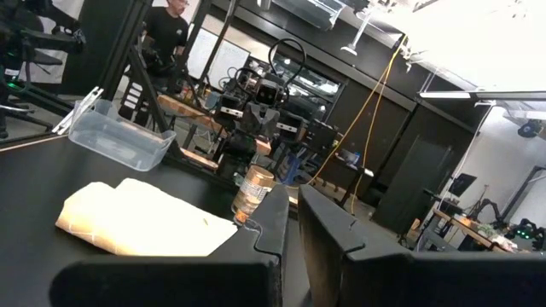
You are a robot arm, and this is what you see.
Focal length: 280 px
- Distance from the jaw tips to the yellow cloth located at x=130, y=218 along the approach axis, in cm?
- 24.2 centimeters.
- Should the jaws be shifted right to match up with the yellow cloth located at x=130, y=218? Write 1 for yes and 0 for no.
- 0
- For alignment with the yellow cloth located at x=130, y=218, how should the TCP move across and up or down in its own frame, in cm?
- 21.2 centimeters to the left and 17.5 centimeters down.
